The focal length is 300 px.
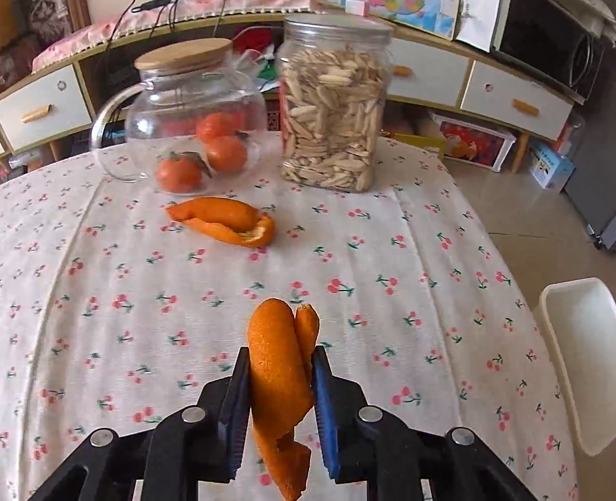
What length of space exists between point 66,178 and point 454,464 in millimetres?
418

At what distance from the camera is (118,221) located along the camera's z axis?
0.240 m

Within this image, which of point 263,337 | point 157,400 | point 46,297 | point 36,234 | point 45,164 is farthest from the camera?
point 45,164

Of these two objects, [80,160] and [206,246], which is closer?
[206,246]

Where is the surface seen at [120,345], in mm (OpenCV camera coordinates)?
(-126, 62, 170)

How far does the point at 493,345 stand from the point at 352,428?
0.177 m

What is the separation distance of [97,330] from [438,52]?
0.883 metres

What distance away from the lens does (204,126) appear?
0.757 feet

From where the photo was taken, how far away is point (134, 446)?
5.8 cm

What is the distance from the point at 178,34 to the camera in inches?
22.79

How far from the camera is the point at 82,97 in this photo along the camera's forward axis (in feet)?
1.906

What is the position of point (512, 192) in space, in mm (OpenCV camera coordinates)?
(715, -220, 878)

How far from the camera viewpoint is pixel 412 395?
165mm

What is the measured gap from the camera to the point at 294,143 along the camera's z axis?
0.819ft

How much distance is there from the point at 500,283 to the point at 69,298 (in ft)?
1.191

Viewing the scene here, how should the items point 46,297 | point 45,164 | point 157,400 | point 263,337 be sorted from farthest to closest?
point 45,164 → point 46,297 → point 157,400 → point 263,337

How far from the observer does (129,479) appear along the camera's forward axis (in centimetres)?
5.1

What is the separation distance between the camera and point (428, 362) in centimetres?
18.0

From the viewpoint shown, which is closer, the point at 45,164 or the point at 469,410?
the point at 469,410

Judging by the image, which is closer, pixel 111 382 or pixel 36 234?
pixel 111 382

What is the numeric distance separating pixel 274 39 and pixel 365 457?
2.786ft

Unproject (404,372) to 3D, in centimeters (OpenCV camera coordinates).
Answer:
(6.3, 7.5, 17.5)

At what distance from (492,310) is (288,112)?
0.745ft
